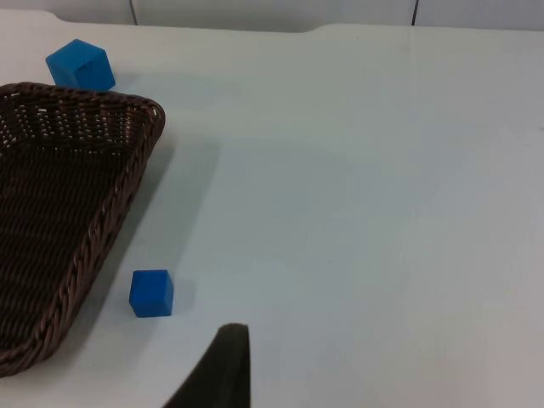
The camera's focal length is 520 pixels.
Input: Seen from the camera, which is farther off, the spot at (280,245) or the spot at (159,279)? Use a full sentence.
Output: Looking at the spot at (280,245) and the spot at (159,279), the one further back is the spot at (280,245).
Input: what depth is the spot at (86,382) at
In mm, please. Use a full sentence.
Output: The camera is separated from the spot at (86,382) by 411 mm.
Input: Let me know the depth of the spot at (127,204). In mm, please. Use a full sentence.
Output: Judging by eye, the spot at (127,204) is 478 mm from the camera.
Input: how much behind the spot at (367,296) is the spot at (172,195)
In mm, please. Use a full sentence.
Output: How much farther the spot at (172,195) is than the spot at (367,296) from the camera: 87 mm.
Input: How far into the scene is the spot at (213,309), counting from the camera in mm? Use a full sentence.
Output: Looking through the camera, the spot at (213,309) is about 452 mm away.
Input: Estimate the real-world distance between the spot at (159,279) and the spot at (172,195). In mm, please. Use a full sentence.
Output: The spot at (159,279) and the spot at (172,195) are 136 mm apart.
